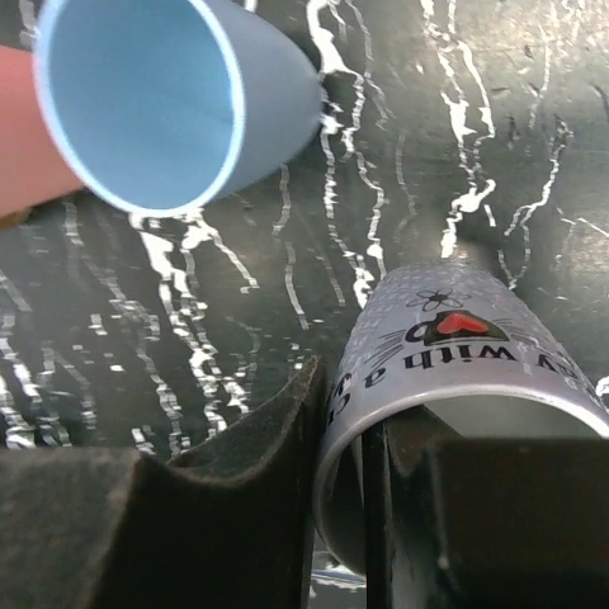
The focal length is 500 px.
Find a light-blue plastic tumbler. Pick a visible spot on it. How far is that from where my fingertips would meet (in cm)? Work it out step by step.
Where the fingertips would meet: at (346, 365), depth ≈ 14.9 cm
Light-blue plastic tumbler: at (176, 102), depth ≈ 21.0 cm
Forward = object depth − fingertip depth = 21.0 − 14.9 = 6.1 cm
Right of the fingertips ≈ -7.5 cm
Down from the fingertips ≈ -10.4 cm
Straight-line distance = √(forward² + right² + down²) = √(6.1² + (-7.5)² + (-10.4)²) = 14.2 cm
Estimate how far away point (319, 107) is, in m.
0.240
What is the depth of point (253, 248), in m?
0.292
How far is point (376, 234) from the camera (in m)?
0.268
